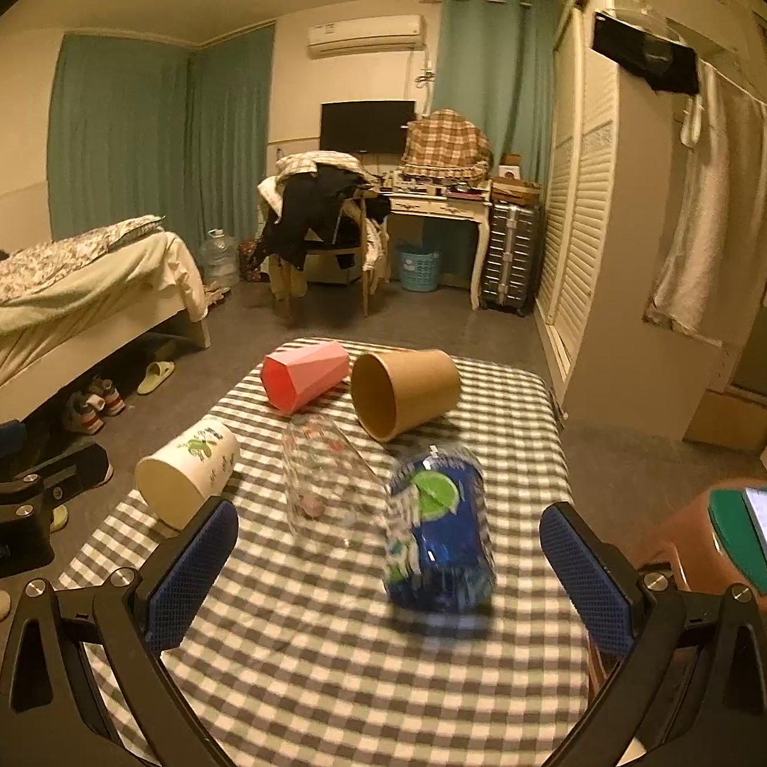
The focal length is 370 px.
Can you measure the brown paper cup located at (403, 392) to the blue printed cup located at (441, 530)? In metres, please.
roughly 0.15 metres
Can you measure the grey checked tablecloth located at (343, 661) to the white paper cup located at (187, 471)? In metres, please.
roughly 0.16 metres
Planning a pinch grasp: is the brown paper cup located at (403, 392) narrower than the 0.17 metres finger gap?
yes
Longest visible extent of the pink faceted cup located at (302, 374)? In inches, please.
roughly 4 inches
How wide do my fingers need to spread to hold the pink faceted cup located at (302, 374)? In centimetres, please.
roughly 6 centimetres
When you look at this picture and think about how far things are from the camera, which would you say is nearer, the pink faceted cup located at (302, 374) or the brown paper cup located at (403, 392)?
the brown paper cup
